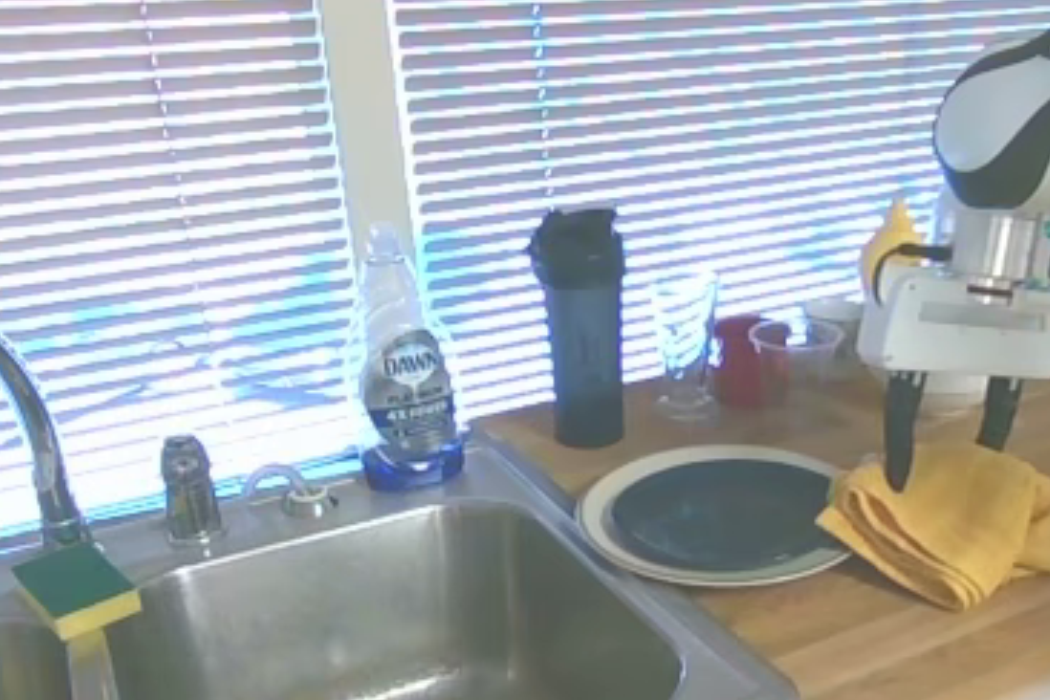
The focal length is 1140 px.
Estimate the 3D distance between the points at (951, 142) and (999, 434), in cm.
28.7
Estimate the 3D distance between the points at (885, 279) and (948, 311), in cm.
6.2
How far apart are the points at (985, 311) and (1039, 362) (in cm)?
7.8
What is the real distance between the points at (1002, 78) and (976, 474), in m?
0.351
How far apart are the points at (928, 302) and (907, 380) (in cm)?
6.2
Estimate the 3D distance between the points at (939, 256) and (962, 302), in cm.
4.1
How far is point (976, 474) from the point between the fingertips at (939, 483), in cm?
4.1
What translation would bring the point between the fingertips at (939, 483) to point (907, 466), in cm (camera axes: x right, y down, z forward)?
-3.5, -1.4, -3.6
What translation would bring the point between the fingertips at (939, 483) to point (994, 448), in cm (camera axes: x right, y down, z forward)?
4.7, -2.9, 0.5
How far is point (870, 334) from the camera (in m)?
0.880
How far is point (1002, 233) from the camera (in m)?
0.868
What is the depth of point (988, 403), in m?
0.961
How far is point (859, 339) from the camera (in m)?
0.891
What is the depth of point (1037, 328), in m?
0.940
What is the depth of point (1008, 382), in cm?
94.9
